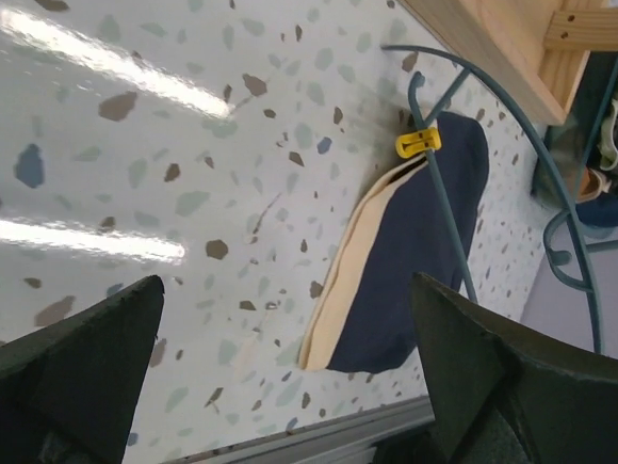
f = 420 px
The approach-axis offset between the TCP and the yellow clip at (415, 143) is 19.4 centimeters.
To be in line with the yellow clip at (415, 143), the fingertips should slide 9.8 centimeters to the right.
